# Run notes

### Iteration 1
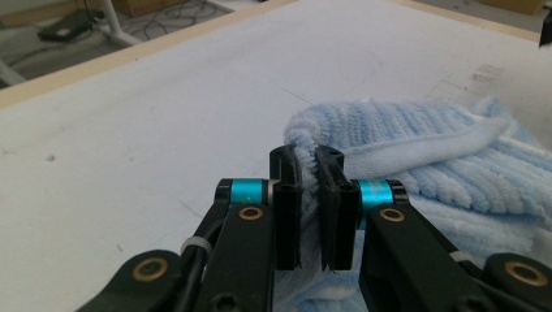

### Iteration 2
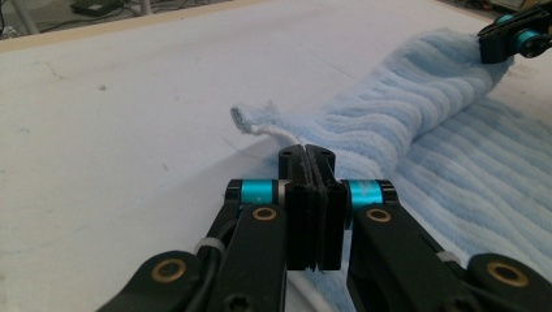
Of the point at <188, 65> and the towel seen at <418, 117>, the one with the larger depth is the point at <188, 65>.
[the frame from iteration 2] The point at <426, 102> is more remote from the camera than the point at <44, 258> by 0.082 m.
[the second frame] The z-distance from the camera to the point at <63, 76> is 0.221 m.
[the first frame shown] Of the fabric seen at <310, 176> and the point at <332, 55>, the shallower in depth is the fabric seen at <310, 176>.
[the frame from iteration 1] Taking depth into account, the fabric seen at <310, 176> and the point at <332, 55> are 0.273 m apart.
